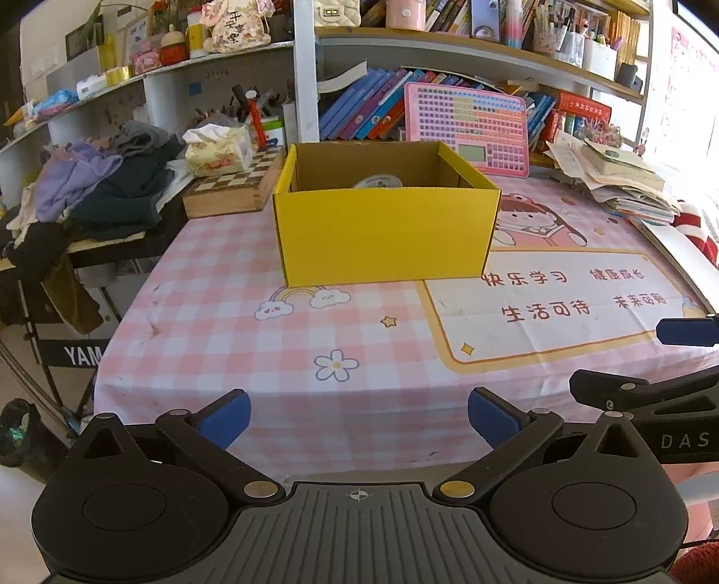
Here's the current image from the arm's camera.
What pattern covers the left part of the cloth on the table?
It has a pink and white checked pattern.

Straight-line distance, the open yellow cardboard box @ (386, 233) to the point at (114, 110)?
Best guess: 112.6 cm.

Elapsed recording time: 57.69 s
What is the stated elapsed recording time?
57.69 s

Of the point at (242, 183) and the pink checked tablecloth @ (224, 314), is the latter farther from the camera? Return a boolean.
False

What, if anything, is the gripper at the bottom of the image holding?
The gripper is not holding anything.

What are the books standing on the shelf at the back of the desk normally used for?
They are normally used for reading and studying.

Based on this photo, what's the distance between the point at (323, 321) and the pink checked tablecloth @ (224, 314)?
Around 11.3 cm.

